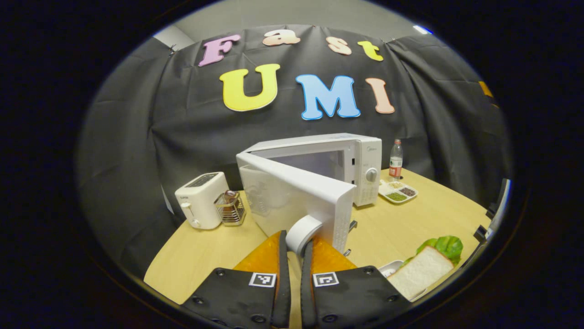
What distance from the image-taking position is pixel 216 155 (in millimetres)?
730

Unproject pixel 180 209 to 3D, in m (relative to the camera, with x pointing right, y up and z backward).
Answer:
(-0.789, -0.342, -0.770)

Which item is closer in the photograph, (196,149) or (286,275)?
(286,275)

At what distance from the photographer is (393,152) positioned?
0.596m

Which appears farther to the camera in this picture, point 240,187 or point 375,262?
point 240,187

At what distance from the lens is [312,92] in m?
0.728

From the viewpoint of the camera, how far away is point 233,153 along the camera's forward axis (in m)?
0.746

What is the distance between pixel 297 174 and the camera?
0.537 feet

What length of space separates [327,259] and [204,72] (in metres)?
1.085

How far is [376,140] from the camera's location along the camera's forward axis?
0.396 meters

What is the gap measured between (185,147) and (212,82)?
0.473 m

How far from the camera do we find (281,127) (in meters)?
0.759

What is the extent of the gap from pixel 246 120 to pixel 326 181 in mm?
704

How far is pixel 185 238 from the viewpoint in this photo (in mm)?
361

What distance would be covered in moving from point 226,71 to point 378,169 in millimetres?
976

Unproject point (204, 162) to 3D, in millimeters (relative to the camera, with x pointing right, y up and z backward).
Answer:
(-500, 32, -725)

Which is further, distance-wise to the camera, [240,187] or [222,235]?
[240,187]

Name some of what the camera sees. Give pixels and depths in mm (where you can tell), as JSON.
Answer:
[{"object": "table", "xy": [410, 224]}, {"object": "door handle", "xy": [303, 230], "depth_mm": 118}, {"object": "sandwich", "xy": [426, 267]}, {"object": "microwave oven", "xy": [360, 160], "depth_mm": 418}]
